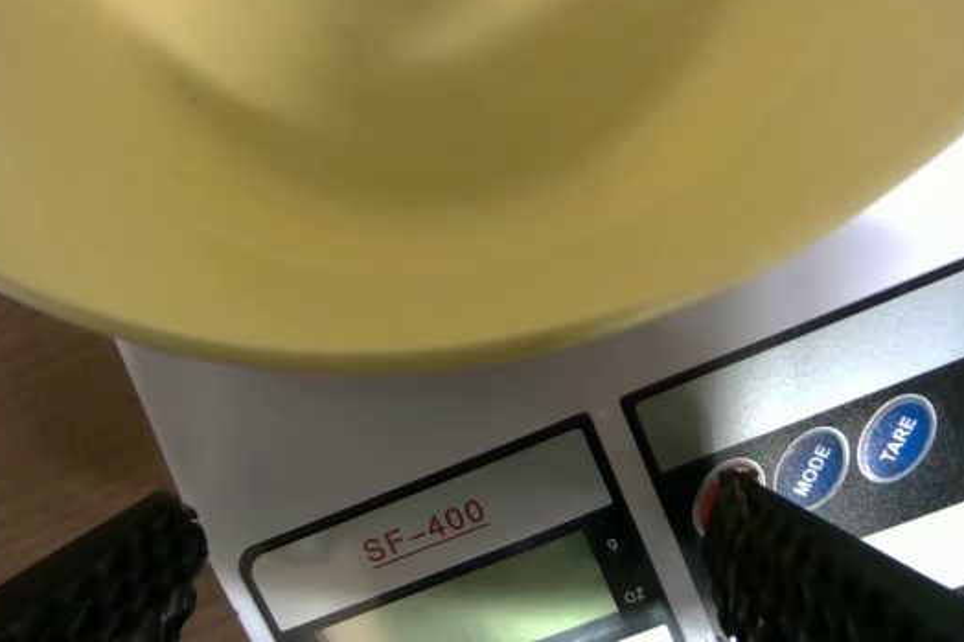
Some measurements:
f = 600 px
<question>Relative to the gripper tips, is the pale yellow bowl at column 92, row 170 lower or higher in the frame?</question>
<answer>In the frame, the pale yellow bowl at column 92, row 170 appears higher than the gripper tips.</answer>
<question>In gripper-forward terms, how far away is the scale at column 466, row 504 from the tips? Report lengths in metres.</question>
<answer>0.007 m more.</answer>
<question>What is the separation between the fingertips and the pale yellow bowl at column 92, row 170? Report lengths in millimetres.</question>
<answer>70 mm in a straight line.</answer>
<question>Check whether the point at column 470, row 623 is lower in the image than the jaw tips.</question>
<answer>Yes.</answer>
